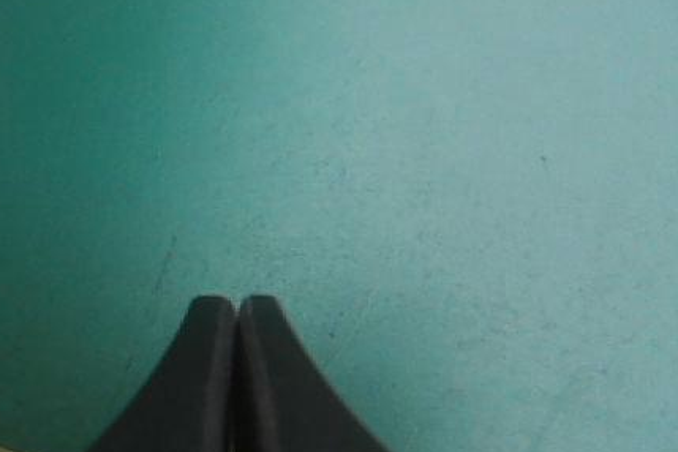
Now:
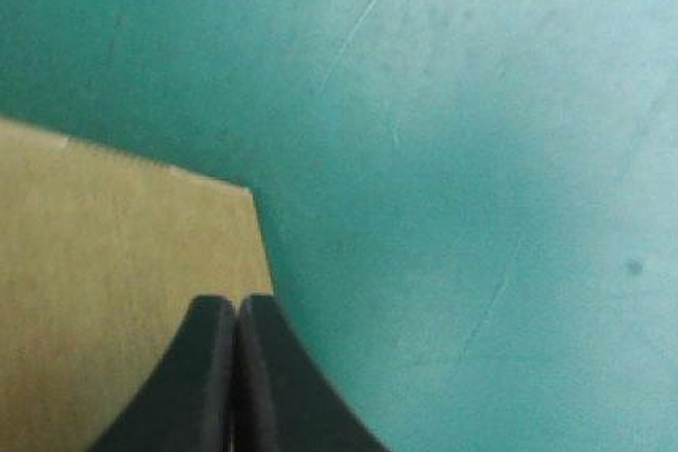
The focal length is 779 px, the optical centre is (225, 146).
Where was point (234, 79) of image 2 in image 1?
hidden
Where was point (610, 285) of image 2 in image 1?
out of view
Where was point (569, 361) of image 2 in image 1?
out of view
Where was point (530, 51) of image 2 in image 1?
[431, 424]
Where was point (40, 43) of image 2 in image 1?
[58, 379]
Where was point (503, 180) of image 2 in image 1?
out of view
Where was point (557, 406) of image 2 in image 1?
out of view
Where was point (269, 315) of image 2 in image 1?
on the gripper
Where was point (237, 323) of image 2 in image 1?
on the gripper
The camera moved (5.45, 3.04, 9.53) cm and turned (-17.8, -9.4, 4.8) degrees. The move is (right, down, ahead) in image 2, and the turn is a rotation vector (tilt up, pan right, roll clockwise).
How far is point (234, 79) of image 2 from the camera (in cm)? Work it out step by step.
Match in image 1: hidden, so can't triangulate
Depth by eye ≈ 25.4 cm
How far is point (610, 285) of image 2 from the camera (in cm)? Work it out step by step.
Match in image 1: out of view, so can't triangulate
Depth by eye ≈ 22.3 cm
